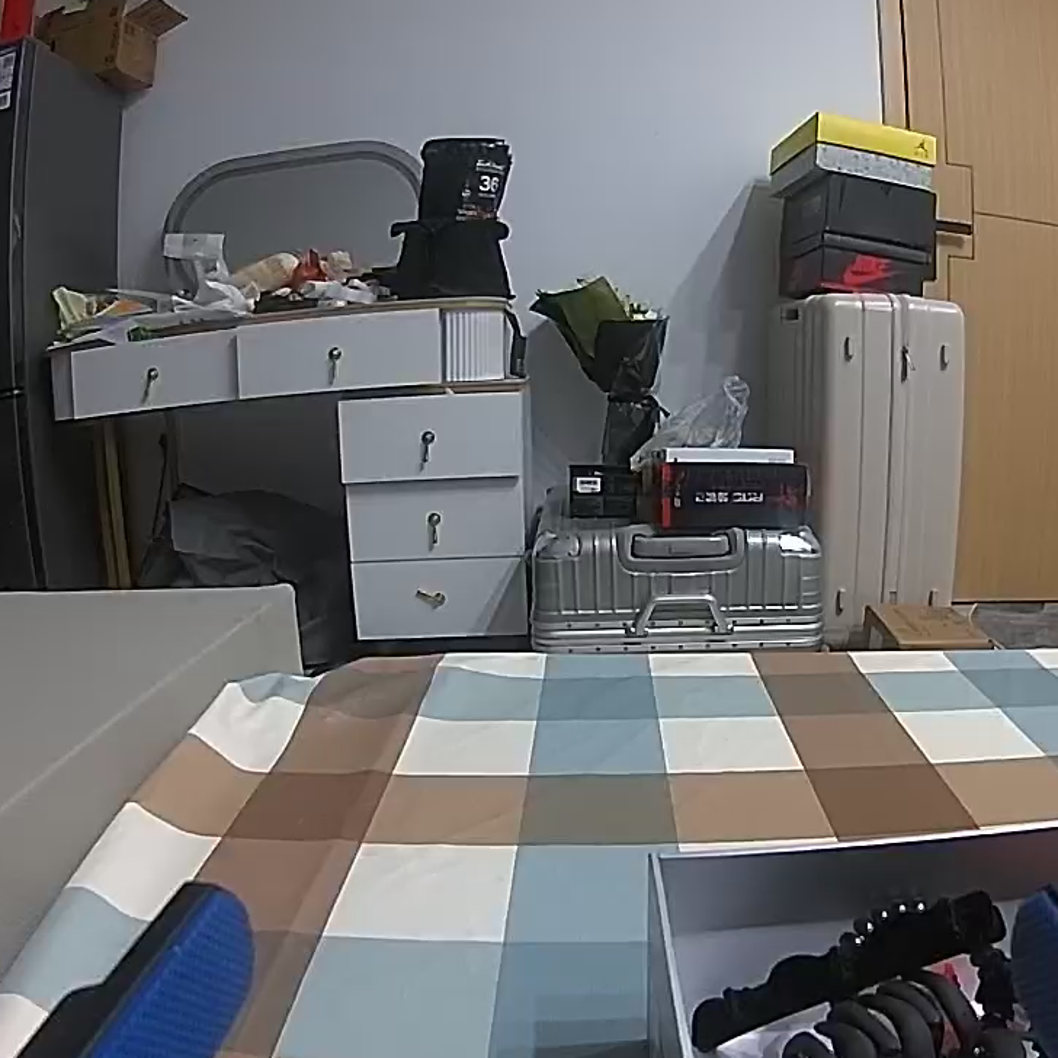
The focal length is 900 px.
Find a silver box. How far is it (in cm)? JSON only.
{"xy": [609, 584], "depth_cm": 142.5}
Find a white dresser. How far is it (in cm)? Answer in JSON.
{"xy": [430, 407], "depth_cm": 155.1}
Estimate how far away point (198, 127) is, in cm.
172.7
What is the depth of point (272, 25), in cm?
166.2
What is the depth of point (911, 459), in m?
1.59
